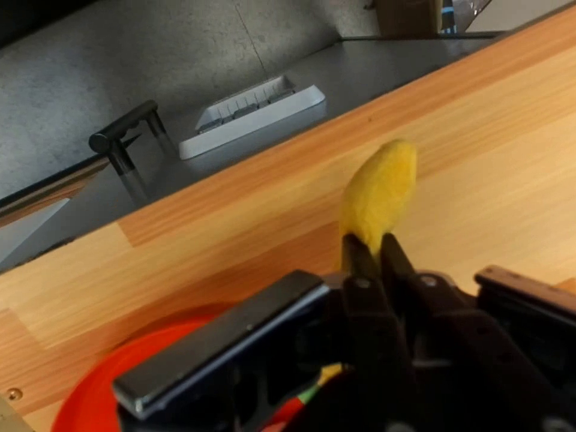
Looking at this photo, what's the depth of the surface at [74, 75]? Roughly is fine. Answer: 28 inches.
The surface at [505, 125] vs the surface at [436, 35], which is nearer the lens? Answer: The surface at [505, 125].
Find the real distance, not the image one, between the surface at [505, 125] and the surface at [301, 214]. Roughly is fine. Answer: 4 inches.
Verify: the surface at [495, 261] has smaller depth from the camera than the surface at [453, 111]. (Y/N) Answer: N.
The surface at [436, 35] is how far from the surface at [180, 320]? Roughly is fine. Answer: 12 inches.
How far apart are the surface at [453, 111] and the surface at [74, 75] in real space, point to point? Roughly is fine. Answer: 27 inches.
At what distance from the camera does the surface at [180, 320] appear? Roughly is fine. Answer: 9 inches.
